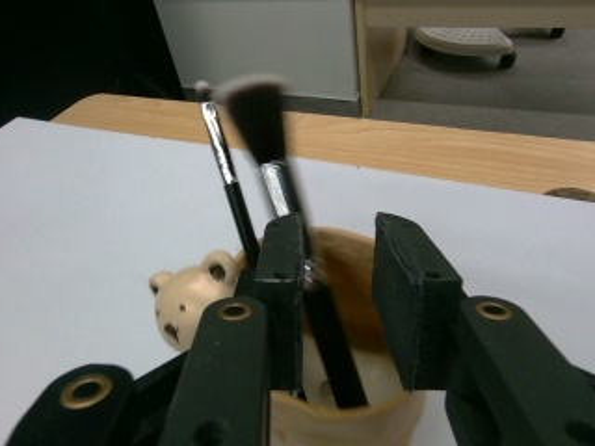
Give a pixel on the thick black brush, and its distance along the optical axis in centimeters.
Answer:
[259,116], 13.3 centimeters

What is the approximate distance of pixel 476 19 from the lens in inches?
45.40

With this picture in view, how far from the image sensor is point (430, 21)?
119.9 centimetres

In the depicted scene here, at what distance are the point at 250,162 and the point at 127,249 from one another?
0.375ft

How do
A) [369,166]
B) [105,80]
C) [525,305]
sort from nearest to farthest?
[525,305] → [369,166] → [105,80]

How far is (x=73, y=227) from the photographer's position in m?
0.303

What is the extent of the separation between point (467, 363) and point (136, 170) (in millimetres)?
331

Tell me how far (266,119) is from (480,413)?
4.05 inches

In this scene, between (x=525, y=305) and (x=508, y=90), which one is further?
(x=508, y=90)

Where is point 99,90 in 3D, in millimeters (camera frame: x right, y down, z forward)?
(-614, -413, 1258)

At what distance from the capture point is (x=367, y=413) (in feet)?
0.325

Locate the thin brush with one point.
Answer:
(222, 168)

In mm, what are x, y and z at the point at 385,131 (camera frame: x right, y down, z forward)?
(79, -82, 360)

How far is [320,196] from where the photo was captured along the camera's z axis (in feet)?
0.932

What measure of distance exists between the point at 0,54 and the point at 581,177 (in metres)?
1.231

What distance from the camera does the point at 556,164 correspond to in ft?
0.974

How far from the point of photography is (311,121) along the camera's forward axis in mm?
392

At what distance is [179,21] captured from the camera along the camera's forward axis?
142.5 cm

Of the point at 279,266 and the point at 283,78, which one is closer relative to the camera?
the point at 279,266
